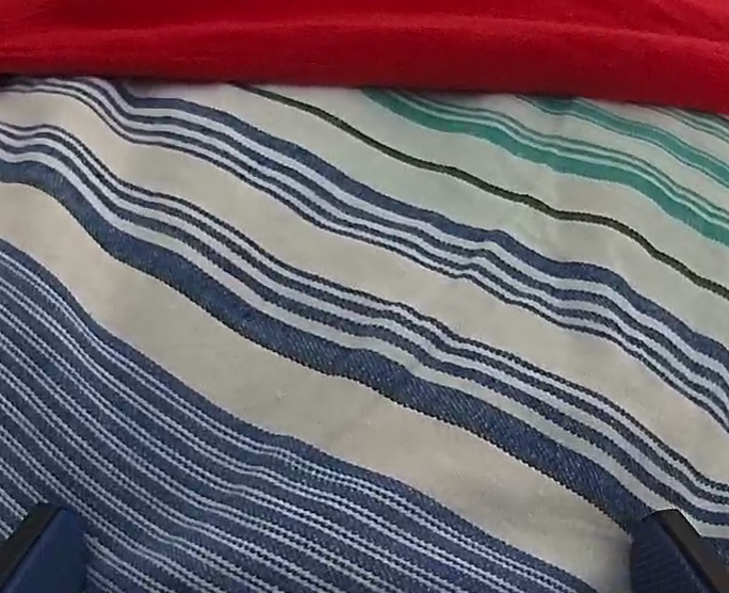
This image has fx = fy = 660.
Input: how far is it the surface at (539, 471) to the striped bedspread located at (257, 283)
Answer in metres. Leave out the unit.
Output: 0.065
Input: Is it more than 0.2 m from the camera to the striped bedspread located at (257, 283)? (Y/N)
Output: N
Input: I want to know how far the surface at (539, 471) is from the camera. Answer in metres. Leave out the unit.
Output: 0.107
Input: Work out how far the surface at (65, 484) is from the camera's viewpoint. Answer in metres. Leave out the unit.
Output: 0.102
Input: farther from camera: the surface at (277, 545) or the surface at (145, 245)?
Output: surface at (145, 245)
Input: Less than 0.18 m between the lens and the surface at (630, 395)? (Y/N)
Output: Y
